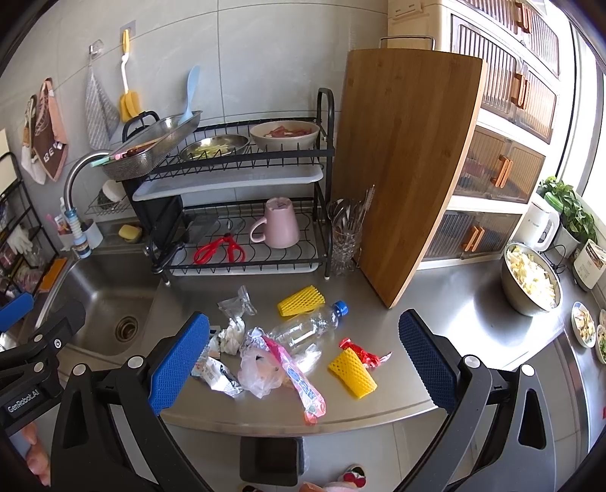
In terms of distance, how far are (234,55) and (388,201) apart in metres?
0.48

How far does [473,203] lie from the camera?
41.7 centimetres

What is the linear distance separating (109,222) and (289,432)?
88.2cm

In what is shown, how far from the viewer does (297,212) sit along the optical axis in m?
0.66

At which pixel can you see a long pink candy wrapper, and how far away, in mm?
(299, 379), 297 mm

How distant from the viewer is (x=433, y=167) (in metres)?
0.29

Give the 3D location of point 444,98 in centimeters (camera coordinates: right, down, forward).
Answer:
(20.0, -21.2, 23.2)

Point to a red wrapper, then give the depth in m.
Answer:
(360,352), 0.381 m

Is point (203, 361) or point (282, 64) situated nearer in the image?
point (203, 361)

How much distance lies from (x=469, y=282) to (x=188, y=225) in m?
0.82

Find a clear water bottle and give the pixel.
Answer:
(307, 329)

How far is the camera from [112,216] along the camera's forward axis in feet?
2.11

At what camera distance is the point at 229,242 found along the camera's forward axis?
555 mm

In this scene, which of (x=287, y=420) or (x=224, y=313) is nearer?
(x=287, y=420)

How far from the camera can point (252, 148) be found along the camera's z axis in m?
0.42

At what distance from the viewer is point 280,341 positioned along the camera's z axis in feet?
1.22

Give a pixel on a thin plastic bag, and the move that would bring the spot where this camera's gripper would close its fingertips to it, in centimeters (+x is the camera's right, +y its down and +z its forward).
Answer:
(260, 373), offset (-6.7, 15.6, 19.0)

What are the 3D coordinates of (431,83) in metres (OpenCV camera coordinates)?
(0.192, -0.246, 0.240)

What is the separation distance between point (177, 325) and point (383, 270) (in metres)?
0.46

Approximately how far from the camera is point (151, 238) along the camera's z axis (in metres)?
0.45

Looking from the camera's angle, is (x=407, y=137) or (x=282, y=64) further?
(x=282, y=64)
